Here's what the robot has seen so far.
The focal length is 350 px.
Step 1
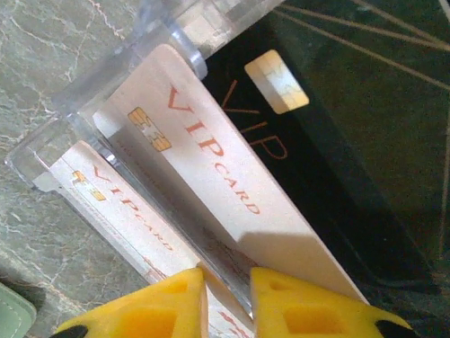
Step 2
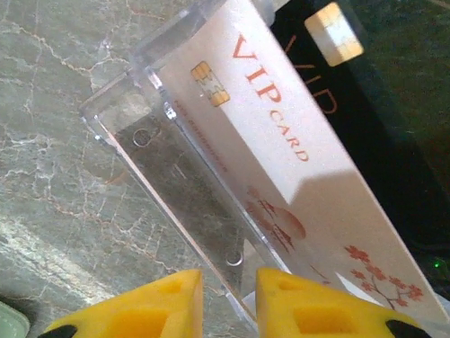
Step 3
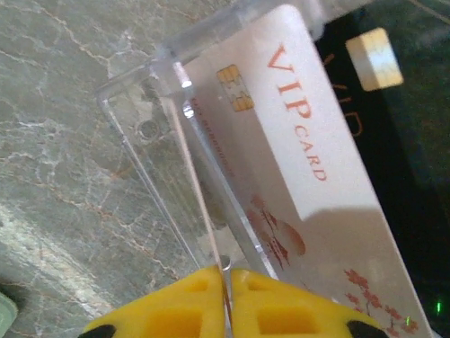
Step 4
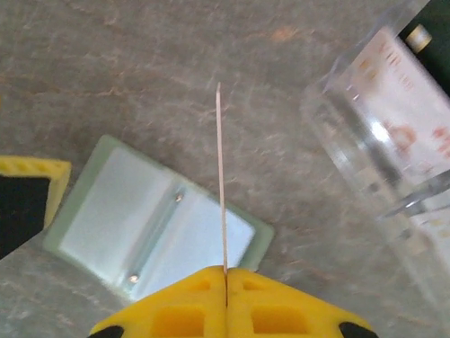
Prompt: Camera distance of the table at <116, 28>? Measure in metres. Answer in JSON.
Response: {"estimate_m": 0.316}

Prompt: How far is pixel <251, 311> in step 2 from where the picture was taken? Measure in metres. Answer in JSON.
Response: {"estimate_m": 0.155}

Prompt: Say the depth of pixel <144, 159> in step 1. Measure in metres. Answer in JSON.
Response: {"estimate_m": 0.084}

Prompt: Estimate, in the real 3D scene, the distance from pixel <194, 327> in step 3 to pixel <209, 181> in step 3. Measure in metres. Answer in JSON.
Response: {"estimate_m": 0.066}

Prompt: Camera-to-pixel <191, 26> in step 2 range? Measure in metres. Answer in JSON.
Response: {"estimate_m": 0.128}

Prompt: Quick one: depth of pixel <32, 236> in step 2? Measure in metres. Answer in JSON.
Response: {"estimate_m": 0.139}

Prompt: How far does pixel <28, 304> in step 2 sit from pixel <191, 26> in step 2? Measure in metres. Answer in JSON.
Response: {"estimate_m": 0.128}

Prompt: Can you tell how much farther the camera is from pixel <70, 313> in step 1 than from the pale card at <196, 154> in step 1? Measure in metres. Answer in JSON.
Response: {"estimate_m": 0.064}

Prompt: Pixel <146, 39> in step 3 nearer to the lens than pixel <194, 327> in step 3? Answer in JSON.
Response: {"estimate": false}

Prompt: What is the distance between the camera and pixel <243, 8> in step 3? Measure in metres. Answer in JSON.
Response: {"estimate_m": 0.125}

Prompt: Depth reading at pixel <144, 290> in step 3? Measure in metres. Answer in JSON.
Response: {"estimate_m": 0.147}

